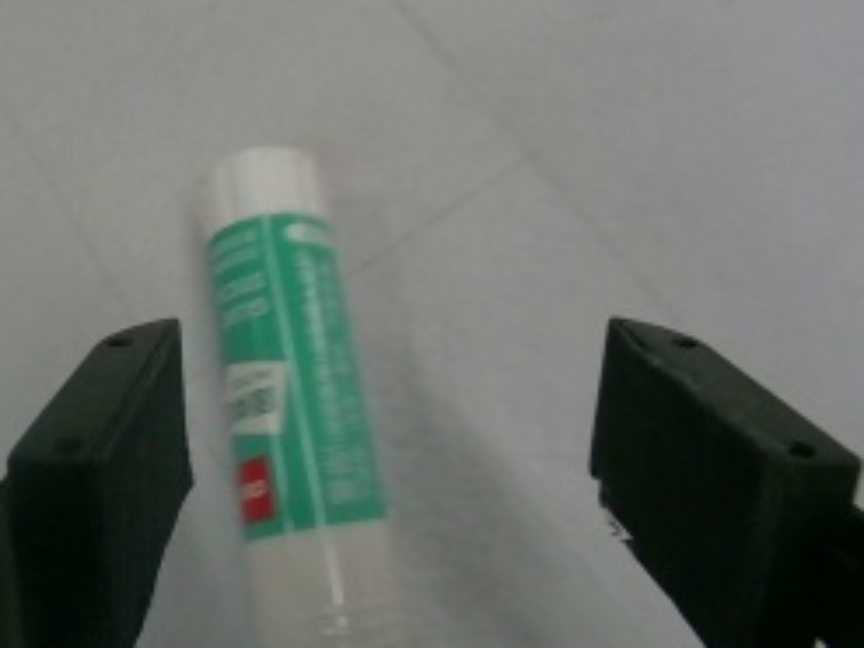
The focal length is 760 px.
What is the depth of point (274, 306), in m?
0.135
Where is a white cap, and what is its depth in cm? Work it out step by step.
Position in the image: (267, 180)
Edge pixels: (205, 197), (315, 177)
Size in the image = √((315 - 205)² + (197 - 177)²) = 112 px
Real size ≈ 2.1 cm
Distance = focal length × real size / size in the image = 760 × 2.1 / 112 = 14.2 cm
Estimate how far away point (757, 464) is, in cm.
7.1
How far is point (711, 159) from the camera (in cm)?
16.3
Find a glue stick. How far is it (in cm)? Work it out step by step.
Position in the image: (327, 604)
Edge pixels: (233, 433), (364, 411)
Size in the image = √((364 - 233)² + (433 - 411)²) = 133 px
Real size ≈ 2.3 cm
Distance = focal length × real size / size in the image = 760 × 2.3 / 133 = 13.1 cm
